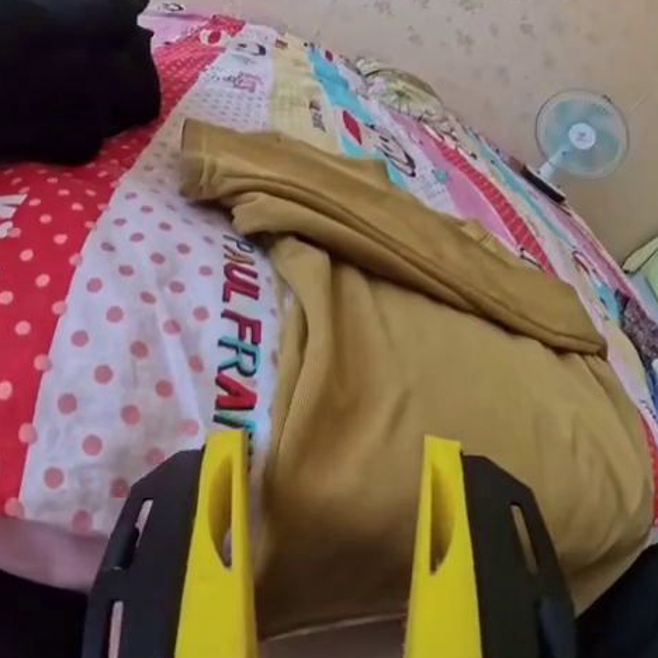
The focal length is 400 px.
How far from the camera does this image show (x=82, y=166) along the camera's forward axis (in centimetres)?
29.6

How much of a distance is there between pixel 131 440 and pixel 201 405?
0.129 feet

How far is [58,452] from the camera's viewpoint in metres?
0.149

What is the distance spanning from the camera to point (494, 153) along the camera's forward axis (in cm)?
156.2

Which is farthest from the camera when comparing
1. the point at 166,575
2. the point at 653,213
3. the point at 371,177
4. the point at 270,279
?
the point at 653,213

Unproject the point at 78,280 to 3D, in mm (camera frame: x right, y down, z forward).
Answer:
(-138, -34, 201)

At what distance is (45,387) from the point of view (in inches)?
6.32

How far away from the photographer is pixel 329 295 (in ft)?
0.885

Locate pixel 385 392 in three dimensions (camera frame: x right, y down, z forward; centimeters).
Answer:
(3.6, 3.9, 24.6)

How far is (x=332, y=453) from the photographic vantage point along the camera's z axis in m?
0.208

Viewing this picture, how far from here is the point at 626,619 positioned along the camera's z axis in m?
0.301

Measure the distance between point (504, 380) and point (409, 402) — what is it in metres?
0.117

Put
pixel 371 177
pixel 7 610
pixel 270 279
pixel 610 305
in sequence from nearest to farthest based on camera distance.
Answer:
pixel 7 610 < pixel 270 279 < pixel 371 177 < pixel 610 305

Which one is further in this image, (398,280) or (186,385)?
(398,280)

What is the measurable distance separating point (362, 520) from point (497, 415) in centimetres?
14.7

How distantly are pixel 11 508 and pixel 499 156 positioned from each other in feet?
6.219

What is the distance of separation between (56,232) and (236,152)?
0.530 feet

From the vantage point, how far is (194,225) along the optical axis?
27.7 cm

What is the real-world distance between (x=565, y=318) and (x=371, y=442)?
1.192ft

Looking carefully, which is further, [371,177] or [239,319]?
[371,177]

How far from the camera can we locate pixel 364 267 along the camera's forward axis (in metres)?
0.327

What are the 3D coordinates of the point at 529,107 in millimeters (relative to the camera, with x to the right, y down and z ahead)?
(883, -1077, 1611)

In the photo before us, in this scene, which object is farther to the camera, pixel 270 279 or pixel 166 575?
pixel 270 279
